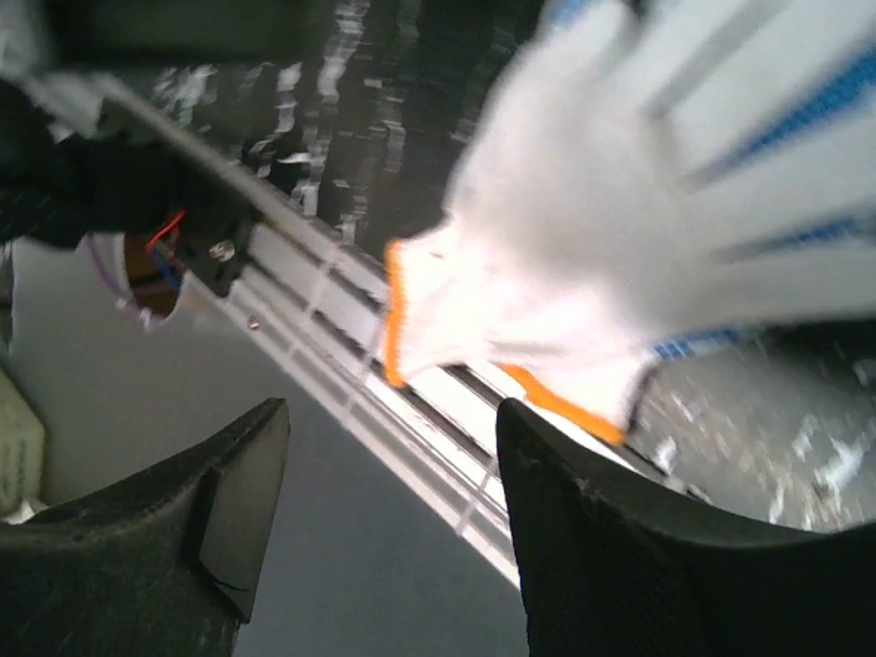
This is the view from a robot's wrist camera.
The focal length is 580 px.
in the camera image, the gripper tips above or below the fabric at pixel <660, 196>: below
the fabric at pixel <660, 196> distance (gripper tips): 5 inches
